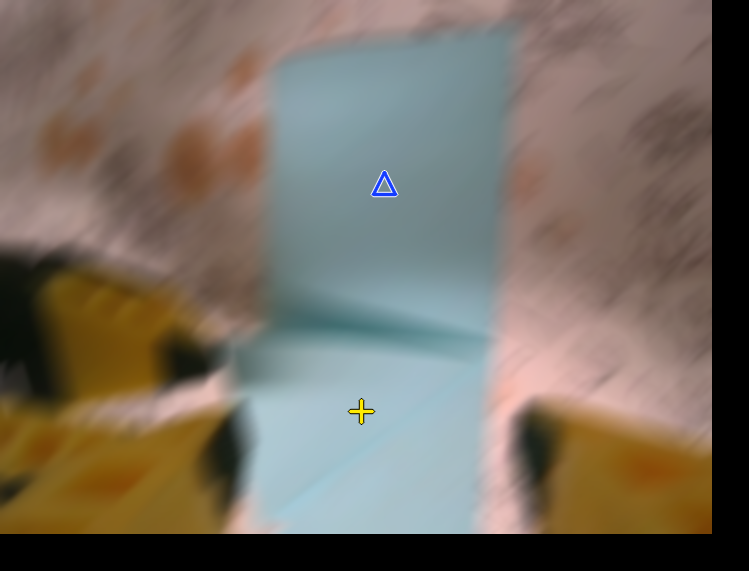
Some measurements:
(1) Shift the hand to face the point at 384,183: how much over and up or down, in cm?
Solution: 0.3 to the right and 2.5 up
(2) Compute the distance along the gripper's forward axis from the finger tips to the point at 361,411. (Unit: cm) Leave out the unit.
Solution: 6.0
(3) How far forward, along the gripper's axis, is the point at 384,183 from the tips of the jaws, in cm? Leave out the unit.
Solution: 9.0
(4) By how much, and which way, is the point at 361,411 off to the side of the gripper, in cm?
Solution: 0.6 to the left
